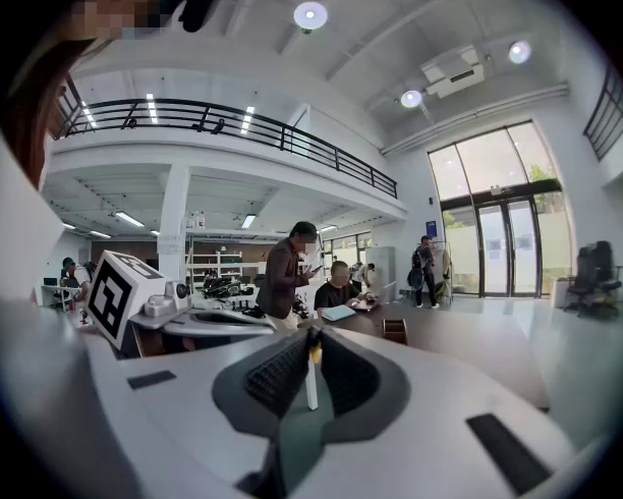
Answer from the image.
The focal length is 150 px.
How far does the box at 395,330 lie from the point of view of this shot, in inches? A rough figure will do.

23 in.

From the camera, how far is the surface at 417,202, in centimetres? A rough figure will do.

382 cm.

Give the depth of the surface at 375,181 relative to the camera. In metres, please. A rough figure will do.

3.64 m.

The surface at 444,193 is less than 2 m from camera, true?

No.

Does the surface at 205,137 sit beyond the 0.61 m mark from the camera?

Yes.

